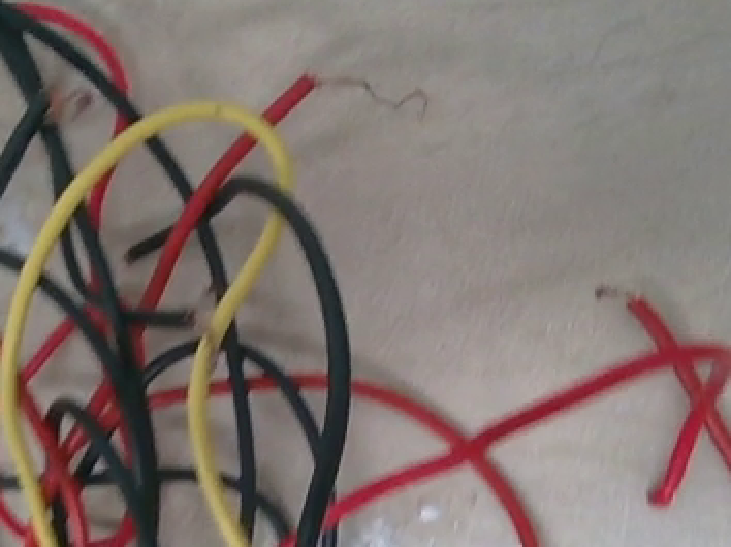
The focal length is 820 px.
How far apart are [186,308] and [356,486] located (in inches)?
2.11

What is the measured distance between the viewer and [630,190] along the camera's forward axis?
0.154 m

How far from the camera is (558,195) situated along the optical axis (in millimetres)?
157

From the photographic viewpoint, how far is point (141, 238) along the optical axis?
0.181 m

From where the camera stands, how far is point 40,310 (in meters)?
0.189

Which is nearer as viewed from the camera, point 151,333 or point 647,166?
point 647,166

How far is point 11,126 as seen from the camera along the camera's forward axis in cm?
18.9

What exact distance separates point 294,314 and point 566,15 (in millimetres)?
77

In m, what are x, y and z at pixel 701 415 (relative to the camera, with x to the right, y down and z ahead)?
(0.059, 0.026, 0.150)

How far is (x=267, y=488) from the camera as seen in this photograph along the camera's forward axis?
0.574 feet

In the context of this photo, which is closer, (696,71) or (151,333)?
(696,71)

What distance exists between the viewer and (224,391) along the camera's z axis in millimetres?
173

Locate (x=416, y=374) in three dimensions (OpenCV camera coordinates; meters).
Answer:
(0.010, 0.021, 0.165)

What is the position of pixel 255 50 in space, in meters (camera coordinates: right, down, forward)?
(-0.023, -0.046, 0.171)

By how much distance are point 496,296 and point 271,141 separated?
0.053 meters

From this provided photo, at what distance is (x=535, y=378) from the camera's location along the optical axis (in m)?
0.159

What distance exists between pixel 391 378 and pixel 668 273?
0.180ft

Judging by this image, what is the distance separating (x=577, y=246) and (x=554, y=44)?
3.7cm

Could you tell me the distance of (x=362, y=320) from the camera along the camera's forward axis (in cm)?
16.8

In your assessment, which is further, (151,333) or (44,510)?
(151,333)

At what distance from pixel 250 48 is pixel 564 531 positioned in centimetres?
11.6
